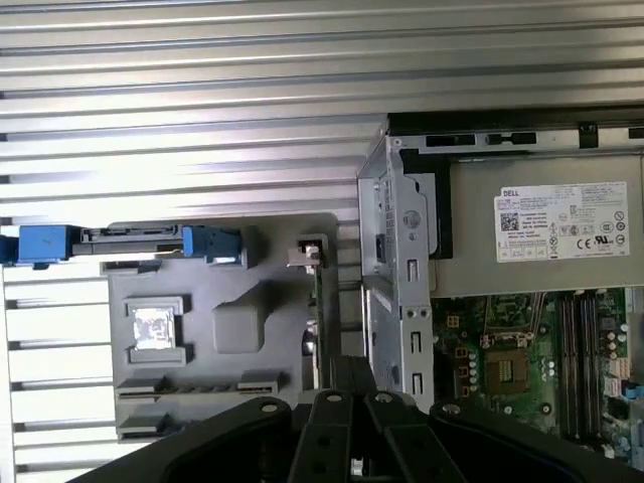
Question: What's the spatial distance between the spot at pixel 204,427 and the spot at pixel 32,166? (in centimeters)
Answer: It's about 39 centimeters.

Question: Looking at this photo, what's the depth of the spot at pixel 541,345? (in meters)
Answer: Around 0.37 meters.

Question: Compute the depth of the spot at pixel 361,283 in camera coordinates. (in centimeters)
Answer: About 37 centimeters from the camera.

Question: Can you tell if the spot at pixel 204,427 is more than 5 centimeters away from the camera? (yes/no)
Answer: yes

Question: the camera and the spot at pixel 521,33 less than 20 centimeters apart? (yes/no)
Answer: no

